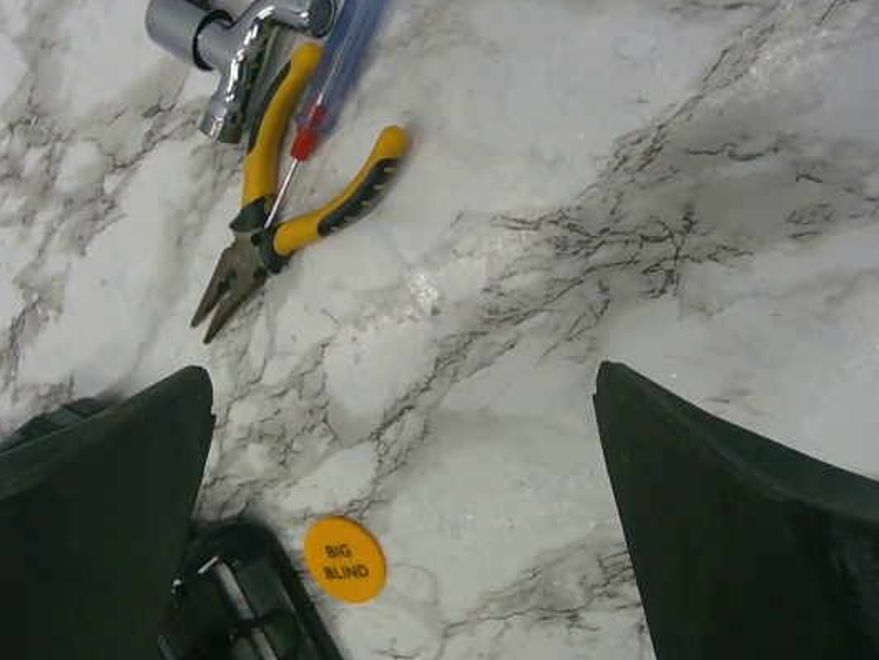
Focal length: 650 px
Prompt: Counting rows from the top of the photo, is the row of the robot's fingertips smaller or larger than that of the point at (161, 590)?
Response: smaller

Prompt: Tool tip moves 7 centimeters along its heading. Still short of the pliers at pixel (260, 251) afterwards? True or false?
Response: true

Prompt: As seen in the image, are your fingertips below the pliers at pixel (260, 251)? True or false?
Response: true

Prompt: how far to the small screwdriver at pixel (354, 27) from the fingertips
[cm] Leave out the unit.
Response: 17.9

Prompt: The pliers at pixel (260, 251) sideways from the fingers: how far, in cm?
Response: 7.4 to the left

